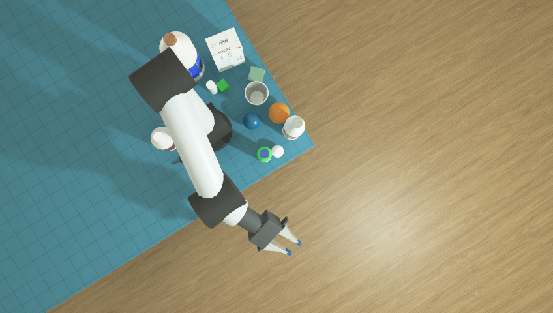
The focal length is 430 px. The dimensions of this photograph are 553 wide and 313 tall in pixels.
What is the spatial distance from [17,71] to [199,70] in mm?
590

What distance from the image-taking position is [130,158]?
135.3 centimetres

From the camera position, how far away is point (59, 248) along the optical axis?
133.7cm

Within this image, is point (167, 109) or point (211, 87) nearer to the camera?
point (167, 109)

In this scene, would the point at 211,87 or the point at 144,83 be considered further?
the point at 211,87

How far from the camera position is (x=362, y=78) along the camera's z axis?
2115mm

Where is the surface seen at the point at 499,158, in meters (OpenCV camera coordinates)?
(1.115, 0.008, 2.122)

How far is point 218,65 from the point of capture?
128.6cm

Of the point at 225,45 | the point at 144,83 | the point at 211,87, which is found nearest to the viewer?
the point at 144,83

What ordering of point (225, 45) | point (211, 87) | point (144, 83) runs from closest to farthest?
point (144, 83) < point (225, 45) < point (211, 87)

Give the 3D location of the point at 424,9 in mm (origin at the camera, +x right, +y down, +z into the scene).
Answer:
(742, -739, 2135)

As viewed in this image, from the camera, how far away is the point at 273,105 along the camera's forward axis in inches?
52.00

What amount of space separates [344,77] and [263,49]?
1.396 feet

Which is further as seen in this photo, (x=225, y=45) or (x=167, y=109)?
(x=225, y=45)

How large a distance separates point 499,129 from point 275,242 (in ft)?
4.91

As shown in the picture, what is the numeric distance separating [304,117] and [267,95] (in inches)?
32.55

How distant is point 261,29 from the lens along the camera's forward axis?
6.914 feet

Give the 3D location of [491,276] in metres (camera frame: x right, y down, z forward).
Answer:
(1.062, 0.592, 2.102)

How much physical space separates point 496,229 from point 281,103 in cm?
143.4

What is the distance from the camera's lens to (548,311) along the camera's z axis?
6.906ft

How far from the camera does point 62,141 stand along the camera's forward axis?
1348mm

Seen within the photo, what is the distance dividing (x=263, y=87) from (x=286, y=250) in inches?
19.54

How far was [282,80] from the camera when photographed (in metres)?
2.10
